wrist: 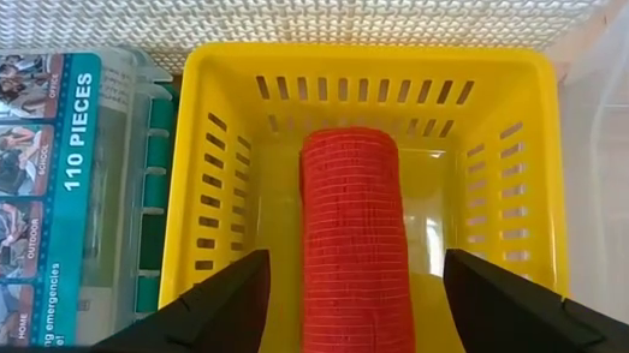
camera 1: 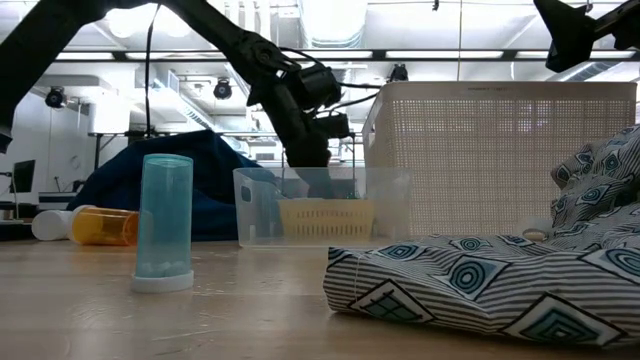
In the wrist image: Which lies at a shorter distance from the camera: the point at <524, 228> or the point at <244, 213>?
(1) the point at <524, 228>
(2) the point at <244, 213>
1
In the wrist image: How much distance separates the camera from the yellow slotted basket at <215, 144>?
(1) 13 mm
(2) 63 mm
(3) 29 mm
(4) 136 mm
4
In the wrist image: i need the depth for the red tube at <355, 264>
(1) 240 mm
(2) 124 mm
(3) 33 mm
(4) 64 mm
2
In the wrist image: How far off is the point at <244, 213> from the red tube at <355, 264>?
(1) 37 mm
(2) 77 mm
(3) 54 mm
3
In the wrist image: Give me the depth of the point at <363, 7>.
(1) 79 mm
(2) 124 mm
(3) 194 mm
2
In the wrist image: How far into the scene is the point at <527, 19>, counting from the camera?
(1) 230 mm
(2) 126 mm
2
